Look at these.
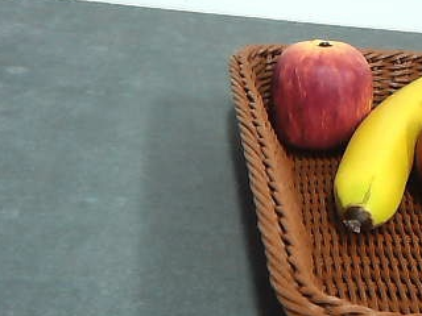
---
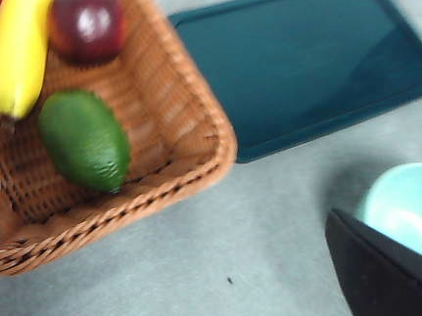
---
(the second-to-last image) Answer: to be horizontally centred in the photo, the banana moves left.
